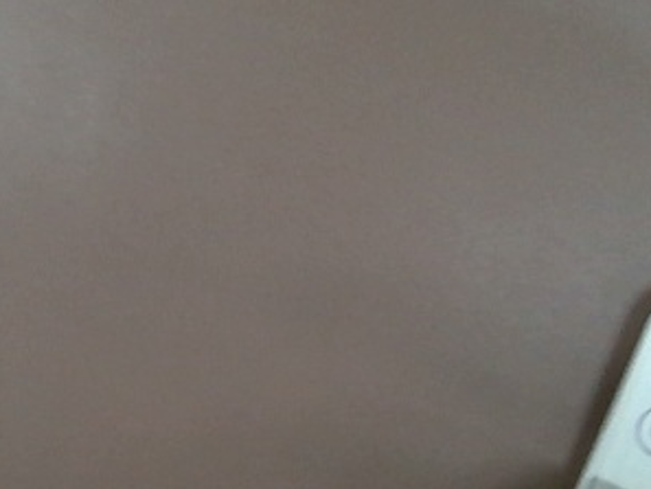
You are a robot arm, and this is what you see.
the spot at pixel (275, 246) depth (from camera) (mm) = 484
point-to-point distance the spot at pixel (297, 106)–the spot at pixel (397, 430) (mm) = 195
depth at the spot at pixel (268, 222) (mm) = 482
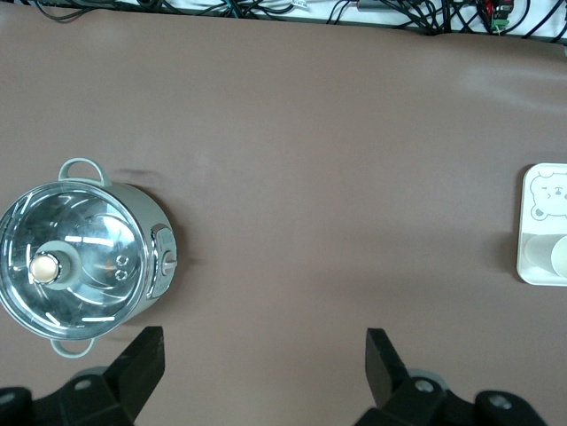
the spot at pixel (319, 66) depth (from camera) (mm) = 624
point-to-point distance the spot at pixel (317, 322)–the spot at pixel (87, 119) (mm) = 574
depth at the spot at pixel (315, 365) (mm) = 645
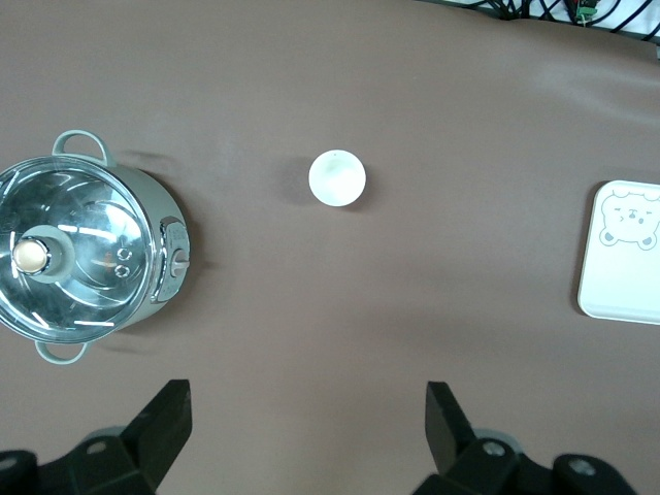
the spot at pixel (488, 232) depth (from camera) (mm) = 638
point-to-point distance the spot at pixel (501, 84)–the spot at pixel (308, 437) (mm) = 650
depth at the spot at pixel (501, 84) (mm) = 619
